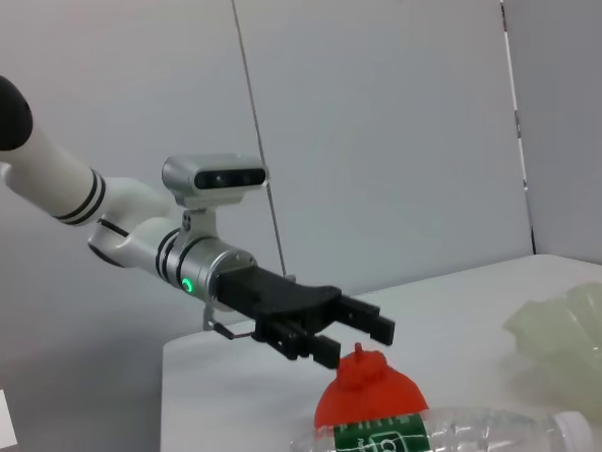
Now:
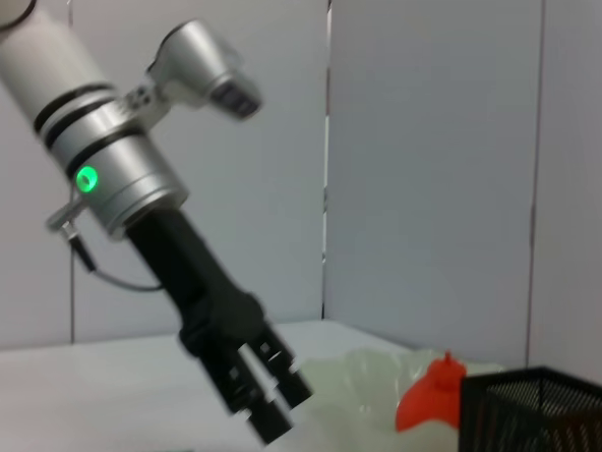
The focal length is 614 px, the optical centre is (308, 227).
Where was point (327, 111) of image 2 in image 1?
[503, 29]
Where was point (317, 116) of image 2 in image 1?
[493, 37]
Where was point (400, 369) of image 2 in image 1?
out of view
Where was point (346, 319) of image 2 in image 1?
[560, 250]
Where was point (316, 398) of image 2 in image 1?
[540, 344]
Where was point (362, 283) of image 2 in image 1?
[573, 210]
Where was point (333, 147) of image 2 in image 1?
[515, 66]
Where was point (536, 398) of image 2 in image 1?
out of view
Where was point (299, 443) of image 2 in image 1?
[529, 391]
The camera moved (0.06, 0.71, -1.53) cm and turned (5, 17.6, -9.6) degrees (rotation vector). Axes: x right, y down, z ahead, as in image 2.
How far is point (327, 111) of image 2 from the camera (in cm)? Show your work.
In image 1: (503, 29)
Lens distortion: small
With the camera's turn undone = (503, 29) rotated by (-5, -17.6, 9.6) degrees = (330, 113)
Disparity in x = 330 − 327 = 3 px, too small to triangulate
Depth ≈ 104.0 cm
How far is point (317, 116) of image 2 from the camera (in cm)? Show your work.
In image 1: (493, 37)
Lens distortion: small
With the camera's turn undone = (493, 37) rotated by (-5, -17.6, 9.6) degrees = (321, 118)
Disparity in x = 321 − 317 = 4 px, too small to triangulate
Depth ≈ 103.2 cm
